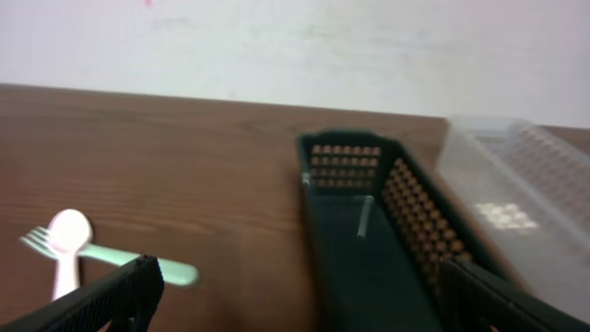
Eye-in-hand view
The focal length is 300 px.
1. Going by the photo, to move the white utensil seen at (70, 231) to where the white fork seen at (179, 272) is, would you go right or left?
Right
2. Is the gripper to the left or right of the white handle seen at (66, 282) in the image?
Right
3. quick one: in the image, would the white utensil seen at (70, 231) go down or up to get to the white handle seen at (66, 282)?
Down
